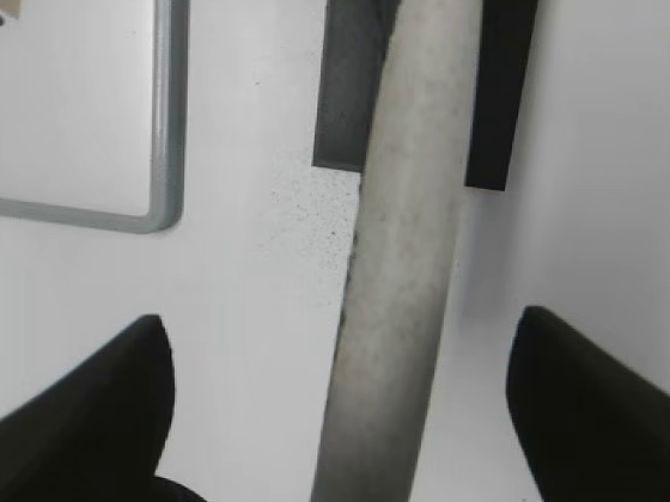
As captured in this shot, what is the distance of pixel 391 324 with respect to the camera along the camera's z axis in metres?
0.103

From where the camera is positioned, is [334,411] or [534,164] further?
[534,164]

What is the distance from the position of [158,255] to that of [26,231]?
5.9cm

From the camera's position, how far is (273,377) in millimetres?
268

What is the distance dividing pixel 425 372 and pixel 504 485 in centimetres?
19.2

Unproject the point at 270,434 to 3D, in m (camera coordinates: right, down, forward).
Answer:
(-0.030, 0.085, 0.276)

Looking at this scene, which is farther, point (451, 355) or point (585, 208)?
point (451, 355)

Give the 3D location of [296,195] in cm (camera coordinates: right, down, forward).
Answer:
(-1.6, -2.3, 24.5)

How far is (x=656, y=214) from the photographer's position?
230 mm

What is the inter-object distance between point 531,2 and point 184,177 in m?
0.152

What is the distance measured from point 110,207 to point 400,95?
185 mm

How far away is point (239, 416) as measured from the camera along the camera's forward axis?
27.5 centimetres

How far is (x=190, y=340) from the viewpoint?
268 mm

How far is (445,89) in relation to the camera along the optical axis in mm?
98

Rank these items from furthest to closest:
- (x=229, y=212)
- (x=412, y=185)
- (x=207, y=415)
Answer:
(x=207, y=415) > (x=229, y=212) > (x=412, y=185)

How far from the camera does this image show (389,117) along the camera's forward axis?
10.0 centimetres

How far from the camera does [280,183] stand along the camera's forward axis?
245mm

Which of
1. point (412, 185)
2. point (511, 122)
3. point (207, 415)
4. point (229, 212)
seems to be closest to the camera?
point (412, 185)

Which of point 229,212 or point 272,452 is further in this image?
point 272,452

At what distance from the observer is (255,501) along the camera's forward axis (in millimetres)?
286

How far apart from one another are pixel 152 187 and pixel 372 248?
6.56 inches

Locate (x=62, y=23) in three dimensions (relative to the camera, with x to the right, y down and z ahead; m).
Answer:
(-0.106, -0.089, 0.232)

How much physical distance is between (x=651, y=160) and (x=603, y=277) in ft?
0.163
